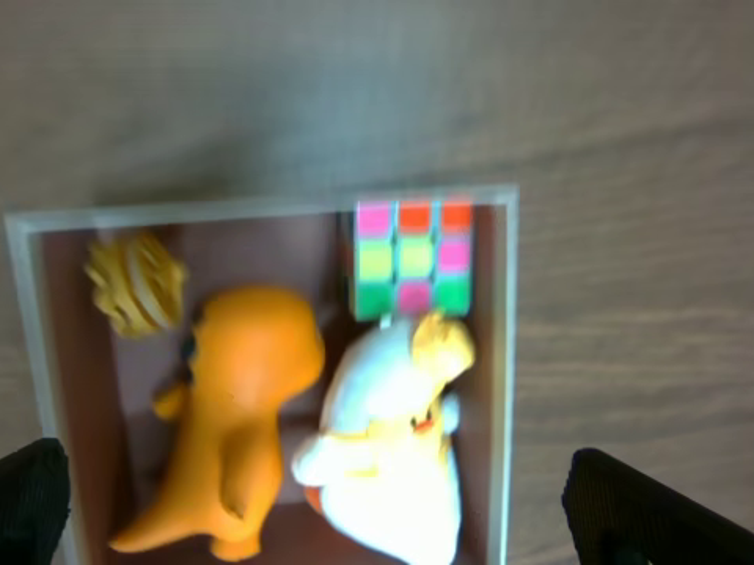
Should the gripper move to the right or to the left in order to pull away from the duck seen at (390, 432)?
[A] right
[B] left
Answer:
B
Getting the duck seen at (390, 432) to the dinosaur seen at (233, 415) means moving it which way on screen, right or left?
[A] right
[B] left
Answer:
B
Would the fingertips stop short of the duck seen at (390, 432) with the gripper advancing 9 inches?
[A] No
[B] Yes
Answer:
A
